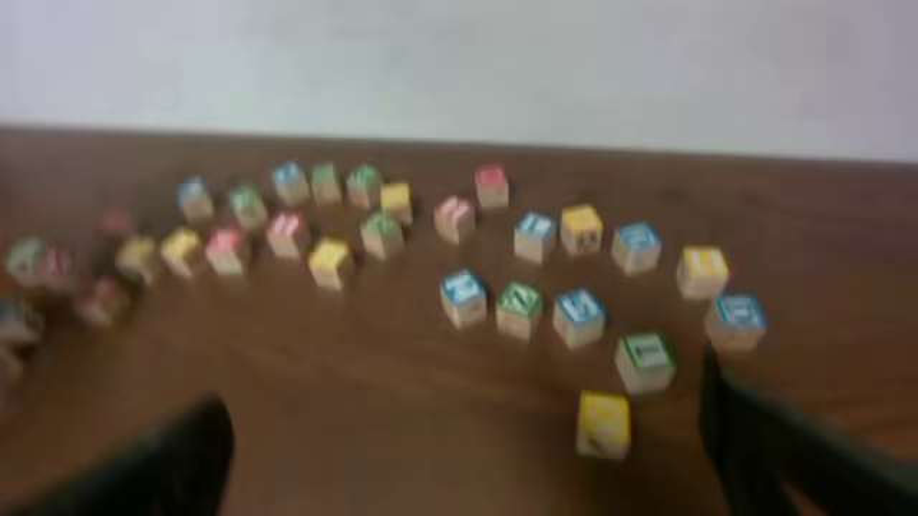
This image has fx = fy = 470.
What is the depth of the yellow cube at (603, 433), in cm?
31.6
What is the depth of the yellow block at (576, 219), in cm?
44.4
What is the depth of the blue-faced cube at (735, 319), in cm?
36.6
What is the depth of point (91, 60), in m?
0.646
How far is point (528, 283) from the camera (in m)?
0.435
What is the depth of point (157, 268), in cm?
48.3
